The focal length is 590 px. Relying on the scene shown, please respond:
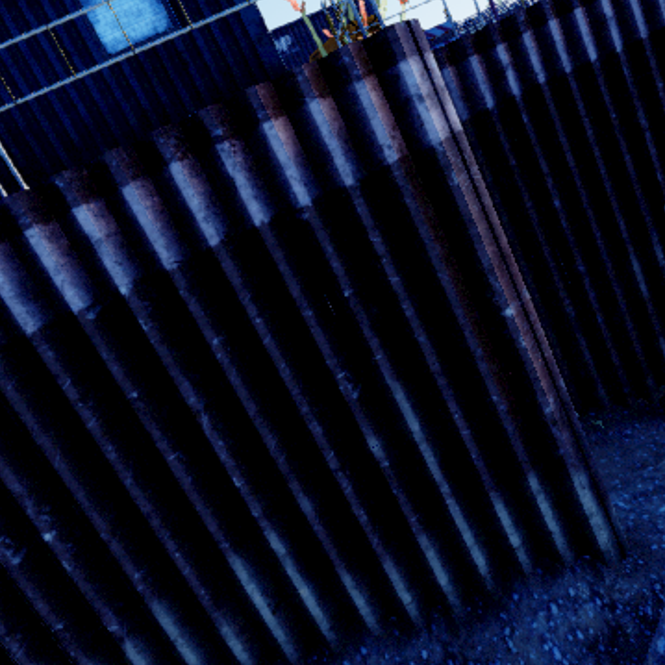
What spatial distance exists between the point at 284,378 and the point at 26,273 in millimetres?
2754

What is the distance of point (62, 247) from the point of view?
6202 millimetres

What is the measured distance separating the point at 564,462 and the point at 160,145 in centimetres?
572

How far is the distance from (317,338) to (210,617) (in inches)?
139

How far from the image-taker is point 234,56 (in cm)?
800

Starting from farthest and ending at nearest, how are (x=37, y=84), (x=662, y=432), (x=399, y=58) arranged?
(x=662, y=432)
(x=37, y=84)
(x=399, y=58)

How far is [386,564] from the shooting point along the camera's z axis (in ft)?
23.7

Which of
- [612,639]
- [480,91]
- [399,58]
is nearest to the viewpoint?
[399,58]

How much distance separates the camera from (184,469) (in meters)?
6.79

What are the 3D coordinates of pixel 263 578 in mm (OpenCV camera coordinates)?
(-742, 2854, 7278)

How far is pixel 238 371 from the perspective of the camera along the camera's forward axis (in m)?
6.54

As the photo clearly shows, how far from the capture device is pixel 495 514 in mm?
7147

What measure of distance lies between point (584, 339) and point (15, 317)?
915 cm

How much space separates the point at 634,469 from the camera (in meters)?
9.64

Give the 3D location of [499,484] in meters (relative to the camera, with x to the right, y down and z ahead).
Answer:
(2.05, 1.82, 7.09)

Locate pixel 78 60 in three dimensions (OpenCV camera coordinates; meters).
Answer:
(-3.23, -3.56, 7.94)

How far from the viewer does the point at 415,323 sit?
21.2 ft

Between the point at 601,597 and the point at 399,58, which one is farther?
the point at 601,597

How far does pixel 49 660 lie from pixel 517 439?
19.3 feet

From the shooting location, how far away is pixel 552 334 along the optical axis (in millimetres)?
10777

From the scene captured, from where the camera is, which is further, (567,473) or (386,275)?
(567,473)

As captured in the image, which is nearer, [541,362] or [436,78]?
[436,78]

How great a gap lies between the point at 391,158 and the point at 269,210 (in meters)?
1.37
